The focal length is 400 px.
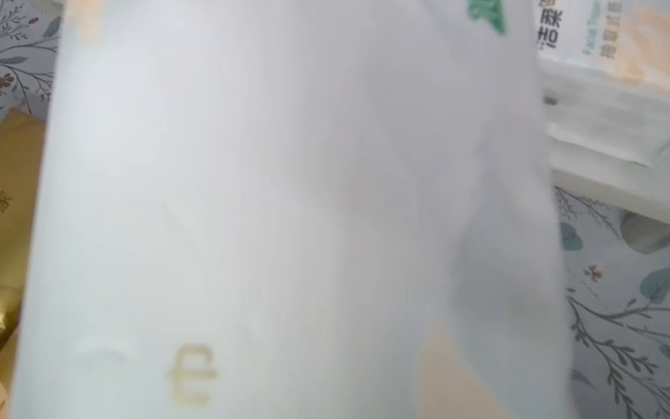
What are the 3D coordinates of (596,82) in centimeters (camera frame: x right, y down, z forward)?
(12.0, -5.6, 19.6)

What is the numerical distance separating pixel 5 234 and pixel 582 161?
1.043 feet

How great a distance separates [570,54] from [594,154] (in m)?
0.068

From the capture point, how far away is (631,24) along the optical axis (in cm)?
19.5

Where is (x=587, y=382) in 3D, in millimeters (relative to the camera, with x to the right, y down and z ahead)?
(146, 93, 261)

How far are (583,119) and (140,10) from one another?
0.736 feet

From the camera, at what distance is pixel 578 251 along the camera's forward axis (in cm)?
29.0

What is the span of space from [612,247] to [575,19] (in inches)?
6.24

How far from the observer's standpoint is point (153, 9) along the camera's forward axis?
0.195 feet

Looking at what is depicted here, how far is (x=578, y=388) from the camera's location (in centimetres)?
25.9

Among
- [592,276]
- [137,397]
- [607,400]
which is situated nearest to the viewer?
[137,397]

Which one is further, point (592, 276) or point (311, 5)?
point (592, 276)

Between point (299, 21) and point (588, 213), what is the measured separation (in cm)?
30.0

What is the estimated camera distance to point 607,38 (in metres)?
0.194

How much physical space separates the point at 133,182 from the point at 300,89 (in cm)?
2.8

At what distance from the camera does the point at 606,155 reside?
0.782 ft

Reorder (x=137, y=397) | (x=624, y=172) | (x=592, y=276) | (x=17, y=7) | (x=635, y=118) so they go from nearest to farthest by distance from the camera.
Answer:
(x=137, y=397), (x=635, y=118), (x=624, y=172), (x=592, y=276), (x=17, y=7)

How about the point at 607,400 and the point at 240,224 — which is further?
the point at 607,400

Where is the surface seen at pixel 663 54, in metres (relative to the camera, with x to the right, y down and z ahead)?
(0.145, -0.065, 0.191)

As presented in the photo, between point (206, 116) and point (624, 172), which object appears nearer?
point (206, 116)

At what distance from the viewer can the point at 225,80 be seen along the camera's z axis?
5.9 cm

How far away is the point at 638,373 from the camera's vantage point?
0.867ft

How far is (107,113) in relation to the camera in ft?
0.185
